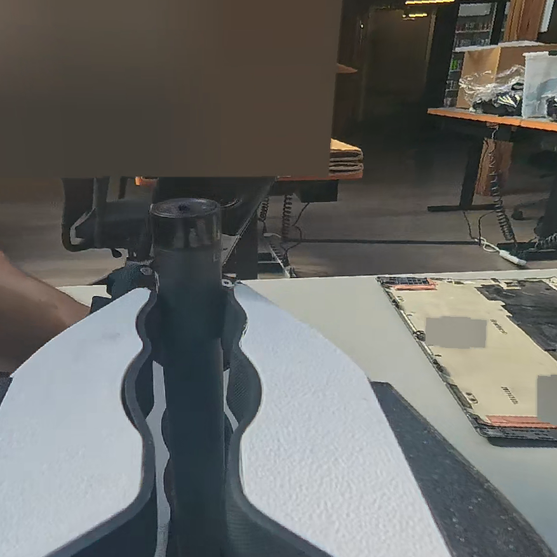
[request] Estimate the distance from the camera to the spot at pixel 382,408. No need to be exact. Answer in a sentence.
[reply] The depth at the spot at pixel 382,408 is 9 centimeters.
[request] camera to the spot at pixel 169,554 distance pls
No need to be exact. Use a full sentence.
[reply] The camera's distance to the spot at pixel 169,554 comes out to 14 centimeters.
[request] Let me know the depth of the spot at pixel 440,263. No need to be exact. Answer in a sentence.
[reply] The spot at pixel 440,263 has a depth from the camera of 322 centimeters.
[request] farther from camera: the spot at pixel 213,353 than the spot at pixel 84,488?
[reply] Yes
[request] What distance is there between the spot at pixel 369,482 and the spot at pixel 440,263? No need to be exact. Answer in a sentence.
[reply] The Euclidean distance from the spot at pixel 369,482 to the spot at pixel 440,263 measures 327 centimeters.
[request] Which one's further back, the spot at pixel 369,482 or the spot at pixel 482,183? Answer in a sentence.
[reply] Between the spot at pixel 369,482 and the spot at pixel 482,183, the one lying at greater depth is the spot at pixel 482,183.
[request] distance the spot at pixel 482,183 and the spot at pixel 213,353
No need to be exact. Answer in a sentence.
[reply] The spot at pixel 482,183 and the spot at pixel 213,353 sit about 486 centimeters from each other.
